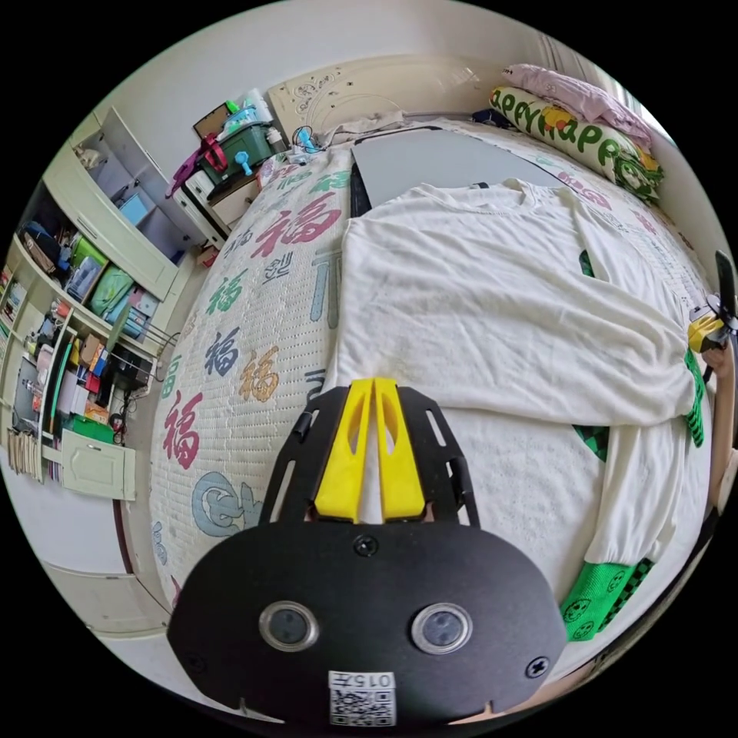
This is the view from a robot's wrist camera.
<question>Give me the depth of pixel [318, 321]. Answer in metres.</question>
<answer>about 0.304 m</answer>
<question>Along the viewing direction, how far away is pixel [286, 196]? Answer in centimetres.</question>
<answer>about 63.2 cm</answer>
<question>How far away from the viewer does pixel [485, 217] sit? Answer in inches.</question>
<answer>about 11.2 in</answer>
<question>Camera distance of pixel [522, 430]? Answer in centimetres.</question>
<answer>about 17.5 cm</answer>
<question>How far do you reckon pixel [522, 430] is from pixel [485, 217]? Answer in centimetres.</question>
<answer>about 34.9 cm</answer>
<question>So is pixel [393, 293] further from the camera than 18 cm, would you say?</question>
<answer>yep</answer>
